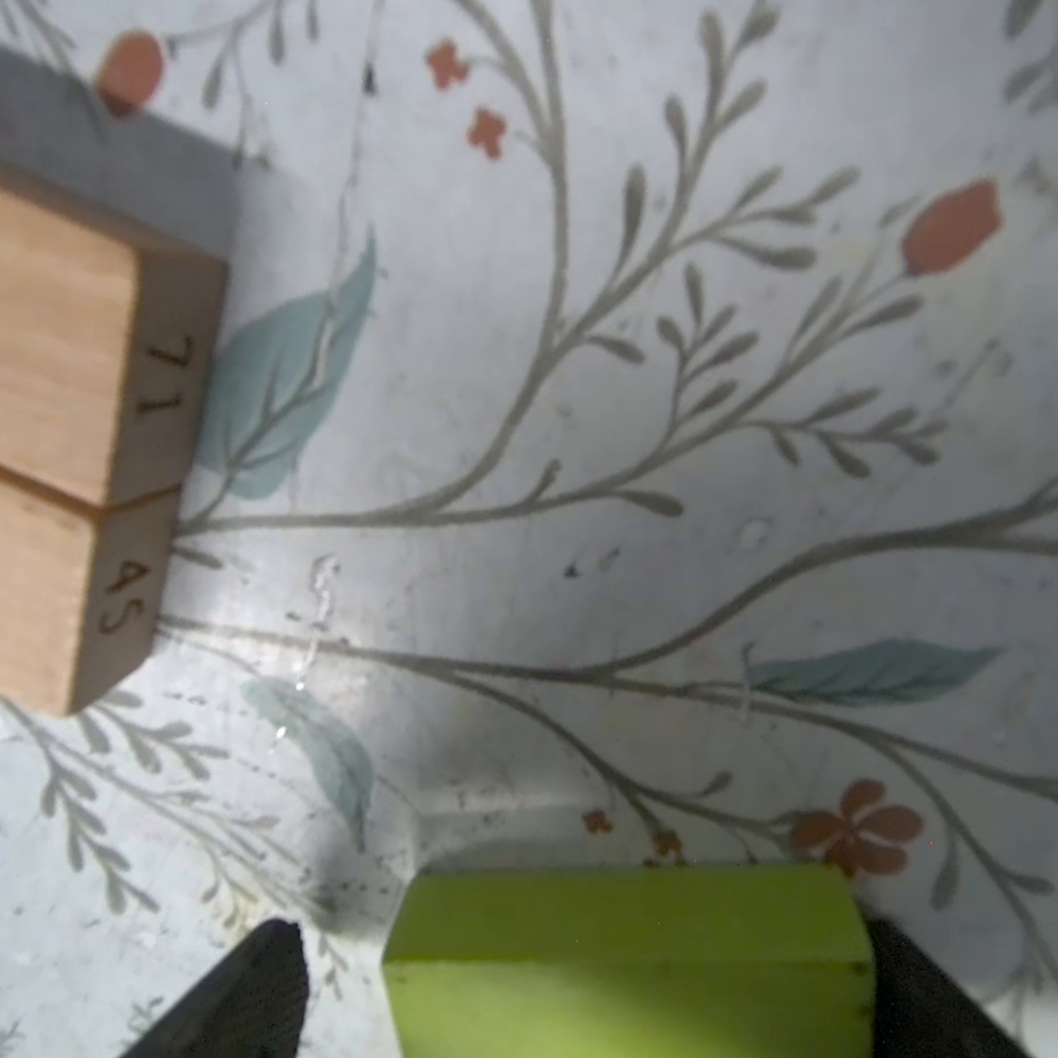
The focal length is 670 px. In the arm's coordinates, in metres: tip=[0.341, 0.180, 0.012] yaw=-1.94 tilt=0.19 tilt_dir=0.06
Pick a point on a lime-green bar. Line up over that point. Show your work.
Lime-green bar: pixel (626, 1015)
Where the gripper would land: (569, 958)
Offset right in the picture: about 0.009 m
Offset up in the picture: about 0.002 m
Picture right, in the arm's axes = (cos(yaw), sin(yaw)) = (cos(-1.94), sin(-1.94)) = (-0.361, -0.933)
Picture up, in the arm's axes = (-sin(yaw), cos(yaw)) = (0.933, -0.361)
Move = offset right * picture right + offset up * picture up = 0.009 * (-0.361, -0.933) + 0.002 * (0.933, -0.361) = (-0.001, -0.009) m
Target = tip + move = (0.341, 0.180) + (-0.001, -0.009) = (0.340, 0.171) m
Length of the move = sqrt((-0.001)^2 + (-0.009)^2) = 0.009 m
Lined up before the move (within 0.02 m)? 0.009 < 0.02, so yes
